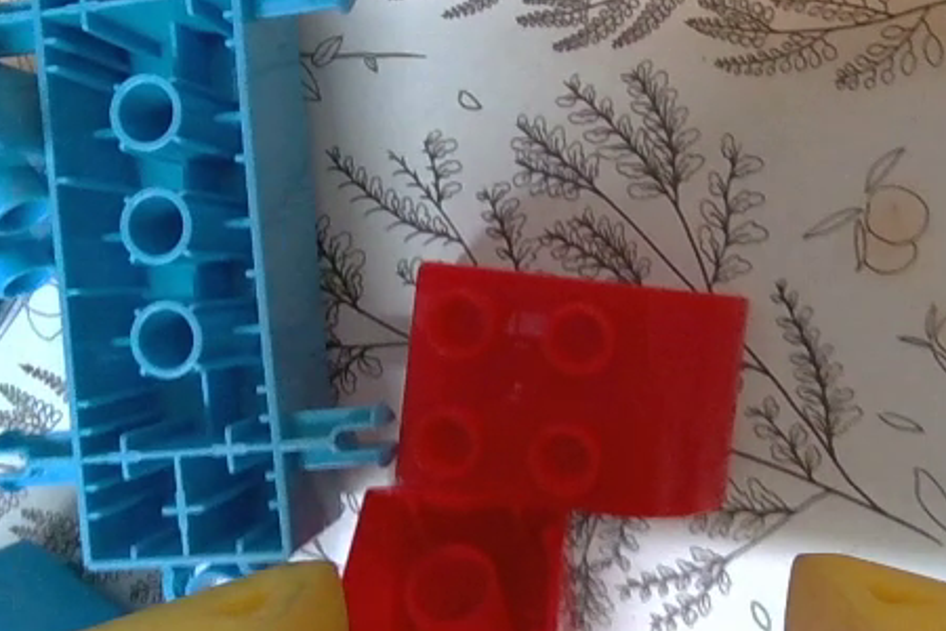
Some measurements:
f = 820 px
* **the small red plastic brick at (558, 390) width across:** 3.1 cm
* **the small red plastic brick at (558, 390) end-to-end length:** 4.7 cm
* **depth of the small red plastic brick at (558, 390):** 11.2 cm
